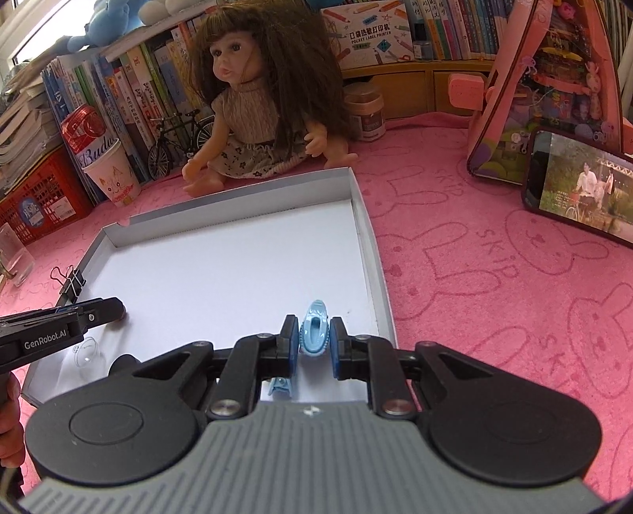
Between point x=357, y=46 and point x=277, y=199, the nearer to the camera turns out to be point x=277, y=199.
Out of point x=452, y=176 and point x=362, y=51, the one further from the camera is point x=362, y=51.
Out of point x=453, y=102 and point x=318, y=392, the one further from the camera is point x=453, y=102.
